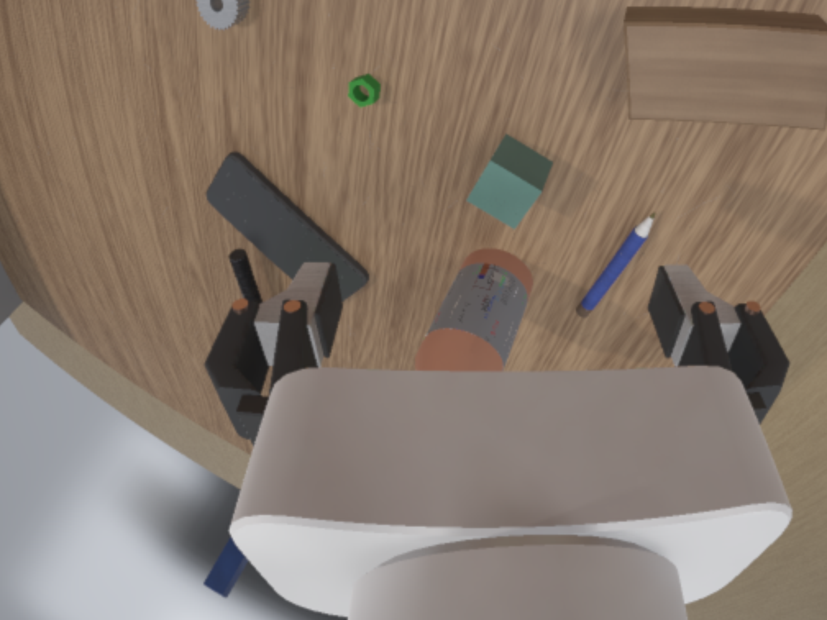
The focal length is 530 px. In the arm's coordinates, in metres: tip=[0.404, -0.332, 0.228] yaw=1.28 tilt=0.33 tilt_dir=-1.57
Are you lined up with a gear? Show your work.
Gear: pixel (215, 2)
Spot straight below the gripper: (572, 102)
Error right in the image ≈ -0.214 m
Error up in the image ≈ 0.046 m
Image right, in the arm's axes = (cos(yaw), sin(yaw)) = (cos(1.28), sin(1.28)) = (0.287, 0.958)
Image up, in the arm's axes = (-sin(yaw), cos(yaw)) = (-0.958, 0.287)
Move = error right · image right + error up · image up = -0.214 · (0.287, 0.958) + 0.046 · (-0.958, 0.287) = (-0.105, -0.192) m
Goal = tip + move = (0.404, -0.332) + (-0.105, -0.192) = (0.299, -0.524) m
Distance to move = √((-0.105)² + (-0.192)²) = 0.219 m
Lined up (within 0.02 m)? 0.219 ≥ 0.02, so no
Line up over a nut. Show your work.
Nut: pixel (360, 95)
Spot straight below the gripper: (572, 102)
Error right in the image ≈ -0.119 m
Error up in the image ≈ -0.012 m
Image right, in the arm's axes = (cos(yaw), sin(yaw)) = (cos(1.28), sin(1.28)) = (0.287, 0.958)
Image up, in the arm's axes = (-sin(yaw), cos(yaw)) = (-0.958, 0.287)
Move = error right · image right + error up · image up = -0.119 · (0.287, 0.958) + (-0.012) · (-0.958, 0.287) = (-0.023, -0.117) m
Goal = tip + move = (0.404, -0.332) + (-0.023, -0.117) = (0.381, -0.449) m
Distance to move = √((-0.023)² + (-0.117)²) = 0.119 m
Already lined up (within 0.02 m)? 0.119 ≥ 0.02, so no
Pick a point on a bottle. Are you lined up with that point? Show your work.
Bottle: pixel (478, 315)
Spot straight below the gripper: (572, 102)
Error right in the image ≈ -0.030 m
Error up in the image ≈ -0.107 m
Image right, in the arm's axes = (cos(yaw), sin(yaw)) = (cos(1.28), sin(1.28)) = (0.287, 0.958)
Image up, in the arm's axes = (-sin(yaw), cos(yaw)) = (-0.958, 0.287)
Move = error right · image right + error up · image up = -0.030 · (0.287, 0.958) + (-0.107) · (-0.958, 0.287) = (0.094, -0.059) m
Goal = tip + move = (0.404, -0.332) + (0.094, -0.059) = (0.498, -0.391) m
Distance to move = √(0.094² + (-0.059)²) = 0.111 m
Lined up (within 0.02 m)? 0.111 ≥ 0.02, so no
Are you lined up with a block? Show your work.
Block: pixel (511, 181)
Spot straight below the gripper: (572, 102)
Error right in the image ≈ -0.023 m
Error up in the image ≈ -0.034 m
Image right, in the arm's axes = (cos(yaw), sin(yaw)) = (cos(1.28), sin(1.28)) = (0.287, 0.958)
Image up, in the arm's axes = (-sin(yaw), cos(yaw)) = (-0.958, 0.287)
Move = error right · image right + error up · image up = -0.023 · (0.287, 0.958) + (-0.034) · (-0.958, 0.287) = (0.026, -0.032) m
Goal = tip + move = (0.404, -0.332) + (0.026, -0.032) = (0.430, -0.364) m
Distance to move = √(0.026² + (-0.032)²) = 0.041 m
Lined up (within 0.02 m)? 0.041 ≥ 0.02, so no
